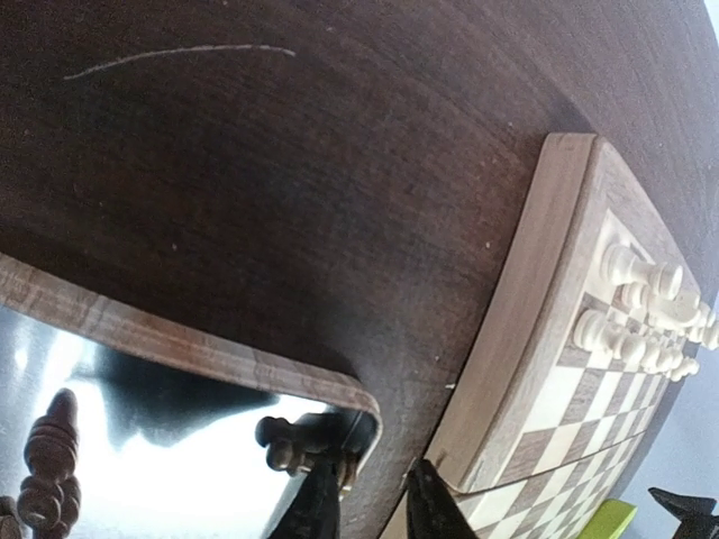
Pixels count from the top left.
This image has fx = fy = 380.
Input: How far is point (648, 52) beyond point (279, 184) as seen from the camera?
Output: 7.2 centimetres.
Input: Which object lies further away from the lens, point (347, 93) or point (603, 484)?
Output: Point (603, 484).
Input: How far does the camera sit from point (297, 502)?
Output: 7.0 centimetres.
